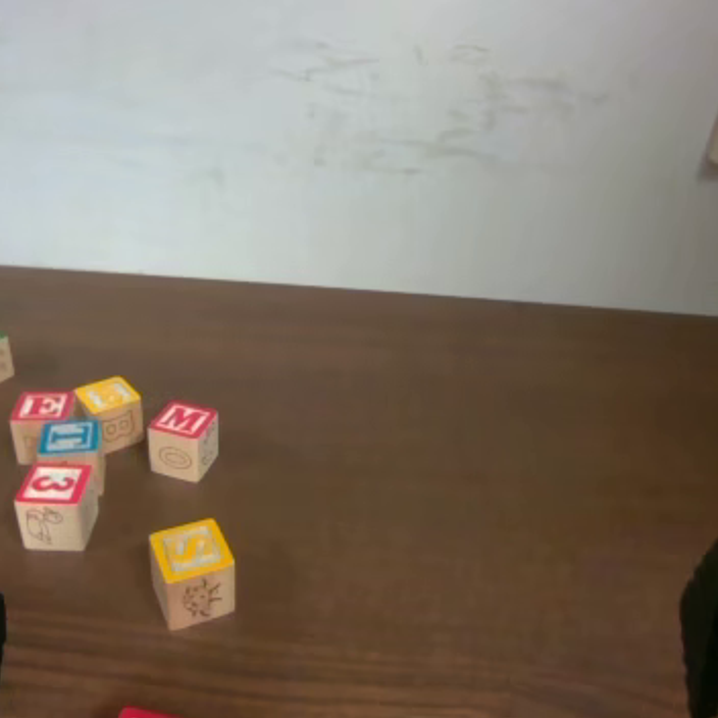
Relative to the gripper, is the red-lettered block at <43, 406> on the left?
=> yes
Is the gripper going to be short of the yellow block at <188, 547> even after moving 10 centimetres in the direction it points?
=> yes
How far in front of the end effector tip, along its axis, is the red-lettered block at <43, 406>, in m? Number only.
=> 0.261
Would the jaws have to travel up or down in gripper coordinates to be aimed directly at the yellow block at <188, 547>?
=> down
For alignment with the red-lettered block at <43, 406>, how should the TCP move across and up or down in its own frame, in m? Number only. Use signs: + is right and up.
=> [-0.153, -0.107]
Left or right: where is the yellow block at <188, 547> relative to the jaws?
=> left
